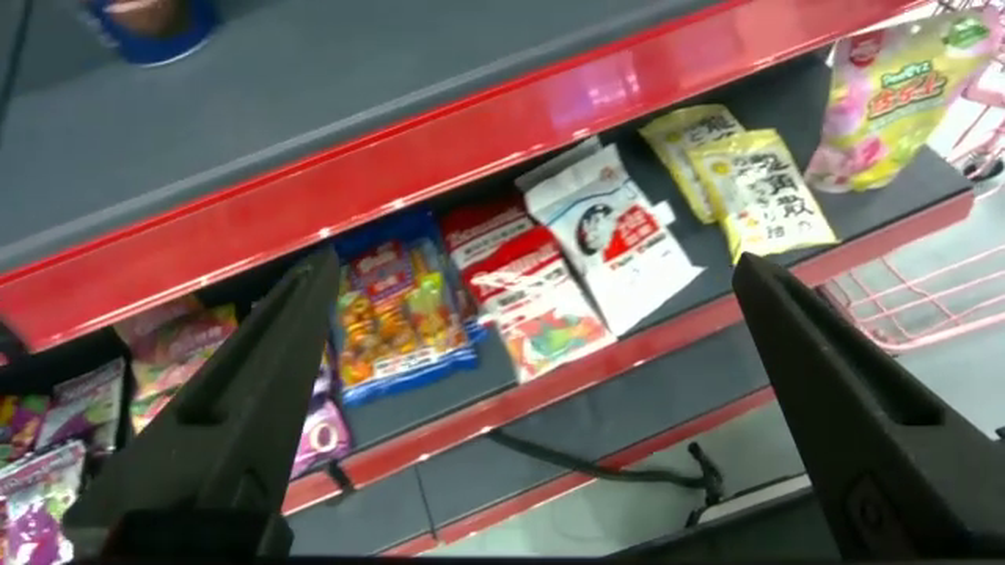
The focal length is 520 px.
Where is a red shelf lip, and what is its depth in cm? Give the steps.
Location: (274, 214)
Opposite edges: (442, 107), (470, 179)
Span in pixels = √((470 − 442)² + (179 − 107)²) = 77 px
Actual span ≈ 3.7 cm
Distance = focal length × actual span / span in pixels = 520 × 3.7 / 77 = 25.0 cm
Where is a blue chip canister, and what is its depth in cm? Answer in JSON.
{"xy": [154, 30], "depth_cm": 29.3}
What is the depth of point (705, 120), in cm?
74.1
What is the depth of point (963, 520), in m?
0.06
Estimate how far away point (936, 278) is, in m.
1.11
